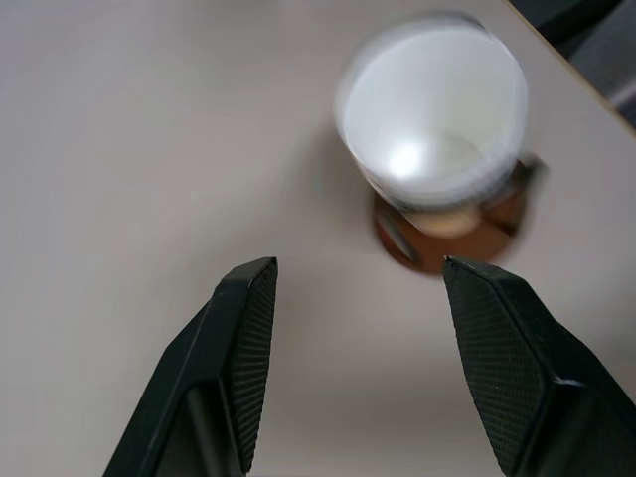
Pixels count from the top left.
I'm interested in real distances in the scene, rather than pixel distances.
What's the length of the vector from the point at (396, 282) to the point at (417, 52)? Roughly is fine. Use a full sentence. As the crow flies, the point at (396, 282) to the point at (417, 52) is 14 centimetres.
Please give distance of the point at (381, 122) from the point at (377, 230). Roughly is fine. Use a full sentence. distance from the point at (381, 122) to the point at (377, 230) is roughly 8 centimetres
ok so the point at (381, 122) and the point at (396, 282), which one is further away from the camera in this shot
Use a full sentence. Ranking the point at (381, 122) and the point at (396, 282) by depth, the farther comes out as the point at (396, 282).
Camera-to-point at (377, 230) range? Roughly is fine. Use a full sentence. Along the camera's viewing axis, the point at (377, 230) is 28 centimetres out.
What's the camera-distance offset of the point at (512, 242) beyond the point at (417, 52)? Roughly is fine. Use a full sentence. Compared with the point at (417, 52), the point at (512, 242) is farther from the lens by 5 centimetres.
